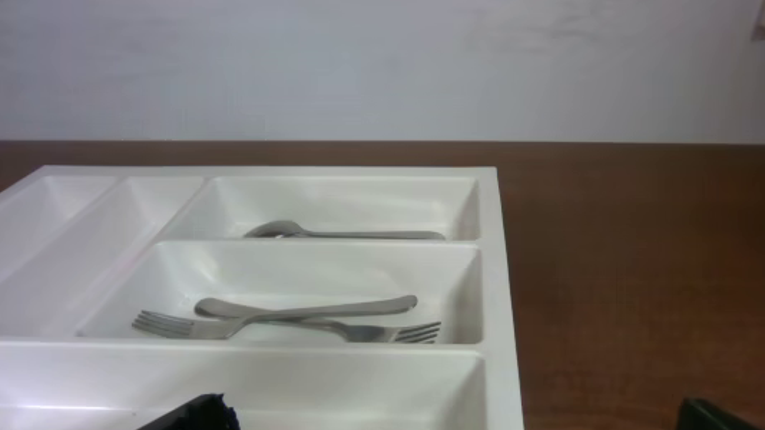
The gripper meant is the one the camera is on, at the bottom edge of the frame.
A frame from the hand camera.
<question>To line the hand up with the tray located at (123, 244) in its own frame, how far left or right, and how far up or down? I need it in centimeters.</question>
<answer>Left 28.6 cm, then down 9.2 cm.</answer>
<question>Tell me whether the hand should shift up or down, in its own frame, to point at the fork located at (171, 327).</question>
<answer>Down.</answer>
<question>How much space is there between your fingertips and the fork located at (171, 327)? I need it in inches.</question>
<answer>~12.1 in.</answer>
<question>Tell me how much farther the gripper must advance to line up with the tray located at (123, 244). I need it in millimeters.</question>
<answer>~294 mm.</answer>
